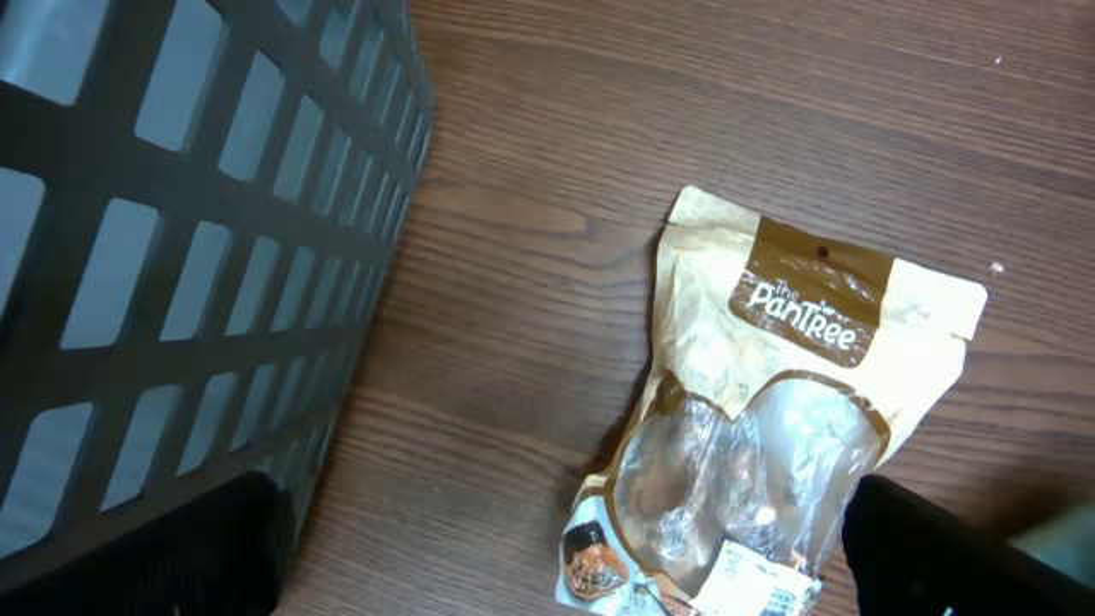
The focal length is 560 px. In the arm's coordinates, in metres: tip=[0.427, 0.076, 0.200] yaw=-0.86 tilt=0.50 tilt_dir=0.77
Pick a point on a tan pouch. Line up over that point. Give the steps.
Tan pouch: pixel (811, 332)
Spot straight below the gripper: (561, 391)
Offset right in the picture ≈ 0.124 m
Offset up in the picture ≈ 0.033 m
Picture right, in the arm's axes = (cos(yaw), sin(yaw)) = (cos(-0.86), sin(-0.86)) = (0.652, -0.758)
Picture up, in the arm's axes = (-sin(yaw), cos(yaw)) = (0.758, 0.652)
Move = offset right × picture right + offset up × picture up = 0.124 × (0.652, -0.758) + 0.033 × (0.758, 0.652) = (0.106, -0.072) m
Target = tip + move = (0.427, 0.076) + (0.106, -0.072) = (0.533, 0.004) m
Distance to move = √(0.106² + (-0.072)²) = 0.128 m
Lined up to begin with (within 0.02 m)? 0.128 ≥ 0.02, so no
